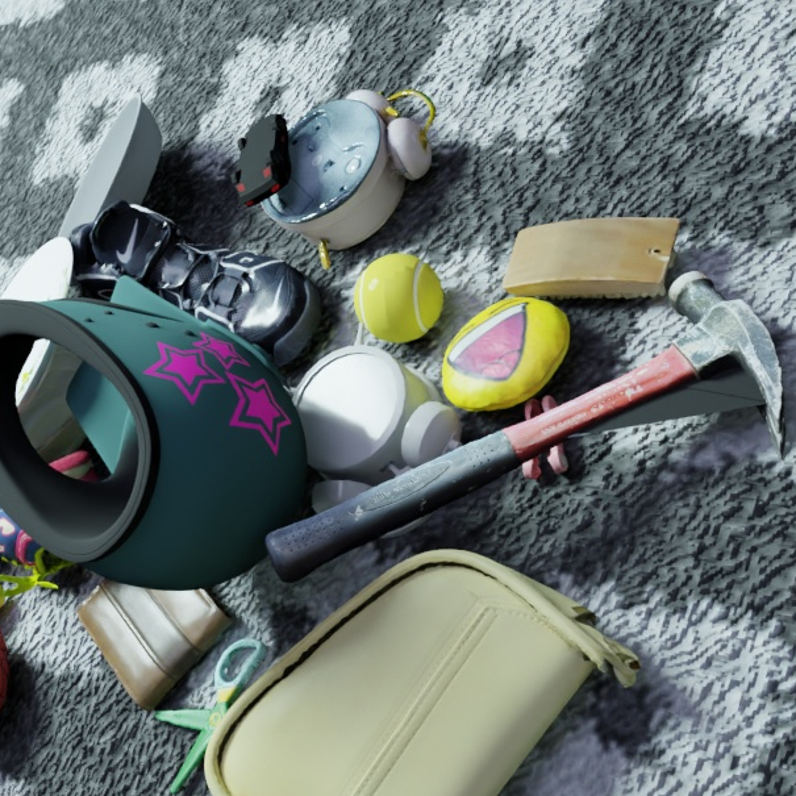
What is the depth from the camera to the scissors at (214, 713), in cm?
86.5
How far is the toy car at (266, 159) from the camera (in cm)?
98.0
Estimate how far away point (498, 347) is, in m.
0.800
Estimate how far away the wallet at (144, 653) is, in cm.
93.4
